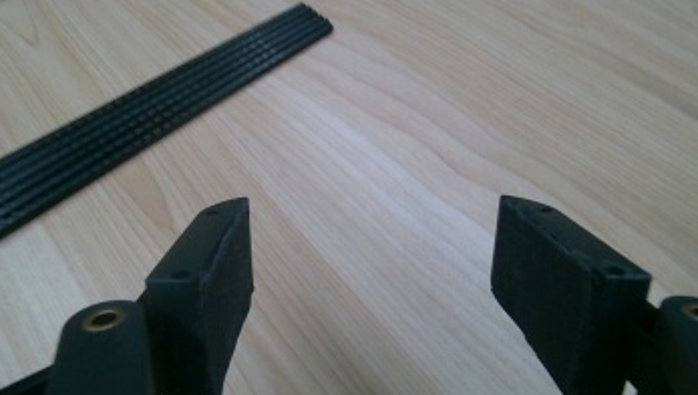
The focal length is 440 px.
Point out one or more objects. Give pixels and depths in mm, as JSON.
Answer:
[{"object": "black ribbed strip", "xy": [111, 125], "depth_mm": 194}]

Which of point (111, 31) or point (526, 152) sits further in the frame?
point (111, 31)

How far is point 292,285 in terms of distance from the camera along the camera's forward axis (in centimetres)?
16.2

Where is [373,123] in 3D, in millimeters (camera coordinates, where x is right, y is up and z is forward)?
(11, 34, 203)

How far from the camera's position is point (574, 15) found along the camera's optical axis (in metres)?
0.247

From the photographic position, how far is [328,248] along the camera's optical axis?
6.71 inches

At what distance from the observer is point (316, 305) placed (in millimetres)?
159

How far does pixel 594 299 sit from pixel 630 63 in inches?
8.19

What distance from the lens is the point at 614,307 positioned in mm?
70

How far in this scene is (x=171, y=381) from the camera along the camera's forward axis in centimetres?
7.0

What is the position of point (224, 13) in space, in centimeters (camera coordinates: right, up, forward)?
(-7.0, 10.3, 24.0)

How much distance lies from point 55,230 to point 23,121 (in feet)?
0.215

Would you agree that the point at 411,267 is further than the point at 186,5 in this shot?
No

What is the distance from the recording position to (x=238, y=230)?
89 mm

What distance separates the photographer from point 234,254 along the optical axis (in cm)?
8.7

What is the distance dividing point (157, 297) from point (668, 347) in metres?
0.075

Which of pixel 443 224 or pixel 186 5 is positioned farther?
pixel 186 5

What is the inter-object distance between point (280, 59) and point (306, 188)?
0.253ft
